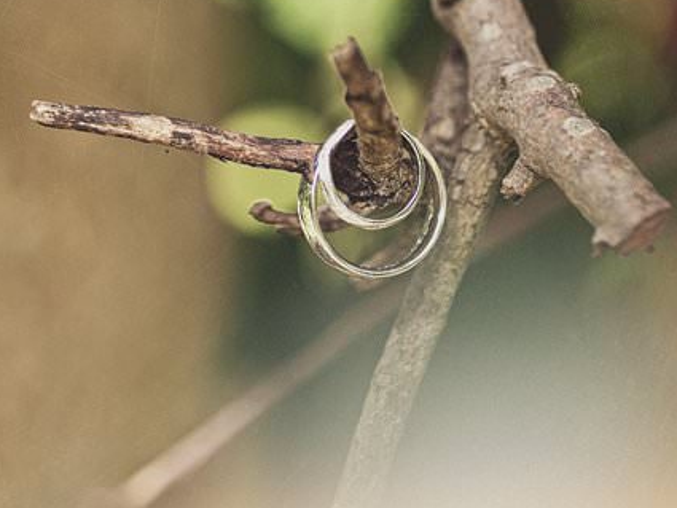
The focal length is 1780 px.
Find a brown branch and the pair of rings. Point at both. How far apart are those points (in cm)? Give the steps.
Brown branch: at (271, 150), depth ≈ 24.9 cm
Pair of rings: at (363, 222), depth ≈ 24.9 cm
Difference in the image plane ≈ 1.6 cm
Depth difference = 24.9 − 24.9 = 0.0 cm
Straight-line distance = √(difference in the image plane² + depth difference²) = √(1.6² + 0.0²) = 1.6 cm
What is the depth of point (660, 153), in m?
0.28
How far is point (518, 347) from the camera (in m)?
0.29
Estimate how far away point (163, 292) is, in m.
0.30
